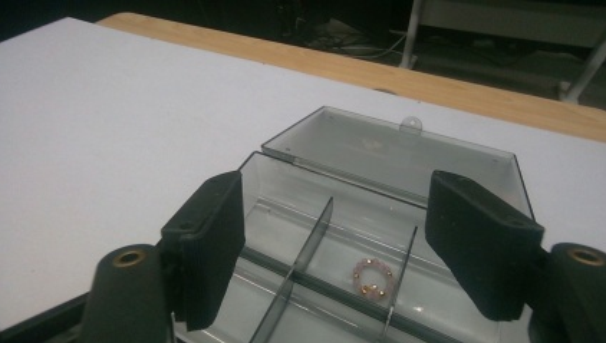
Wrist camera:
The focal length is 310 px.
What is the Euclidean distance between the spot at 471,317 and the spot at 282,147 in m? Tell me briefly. About 0.185 metres apart.
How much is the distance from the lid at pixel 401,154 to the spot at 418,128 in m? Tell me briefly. Estimated: 0.035 metres.
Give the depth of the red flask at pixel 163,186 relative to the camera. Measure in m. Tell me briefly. No red flask in view, so I can't say.
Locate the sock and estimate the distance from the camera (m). No sock in view, so I can't say.
